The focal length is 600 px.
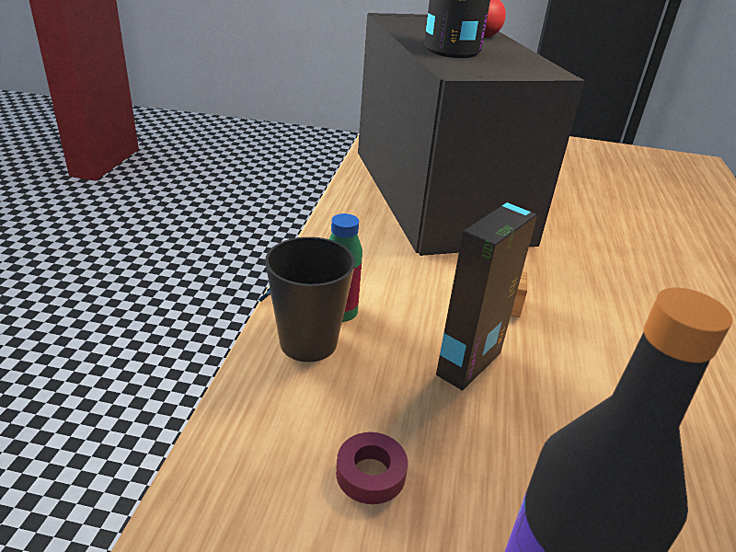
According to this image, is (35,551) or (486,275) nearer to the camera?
(486,275)

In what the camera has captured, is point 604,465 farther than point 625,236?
No

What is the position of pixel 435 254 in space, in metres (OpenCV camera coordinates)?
(0.095, -0.030, 0.844)

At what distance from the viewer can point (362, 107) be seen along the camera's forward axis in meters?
1.062

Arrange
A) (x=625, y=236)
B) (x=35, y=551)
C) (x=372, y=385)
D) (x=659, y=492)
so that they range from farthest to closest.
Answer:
(x=35, y=551) → (x=625, y=236) → (x=372, y=385) → (x=659, y=492)

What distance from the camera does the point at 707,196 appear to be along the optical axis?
1.074 m

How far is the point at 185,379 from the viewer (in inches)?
69.49

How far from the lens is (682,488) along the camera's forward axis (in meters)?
0.293

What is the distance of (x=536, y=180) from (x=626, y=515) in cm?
59.3

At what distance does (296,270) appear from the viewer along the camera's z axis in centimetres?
65.6

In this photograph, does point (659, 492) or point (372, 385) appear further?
point (372, 385)

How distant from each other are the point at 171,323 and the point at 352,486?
159.6cm

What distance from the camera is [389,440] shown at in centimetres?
54.2

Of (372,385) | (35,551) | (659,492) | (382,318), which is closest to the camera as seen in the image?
(659,492)

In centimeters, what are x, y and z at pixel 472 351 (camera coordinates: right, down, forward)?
(10.4, 7.6, 59.7)

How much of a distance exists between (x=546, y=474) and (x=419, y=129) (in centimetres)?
56.2

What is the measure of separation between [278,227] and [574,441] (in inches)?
90.09

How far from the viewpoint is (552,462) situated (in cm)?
31.4

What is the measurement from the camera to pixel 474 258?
0.545 meters

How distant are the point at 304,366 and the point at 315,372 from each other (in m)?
0.014

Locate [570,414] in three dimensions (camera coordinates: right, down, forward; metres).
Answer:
(0.206, 0.141, 0.610)

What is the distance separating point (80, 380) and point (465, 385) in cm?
145.9

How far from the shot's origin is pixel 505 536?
1.614ft
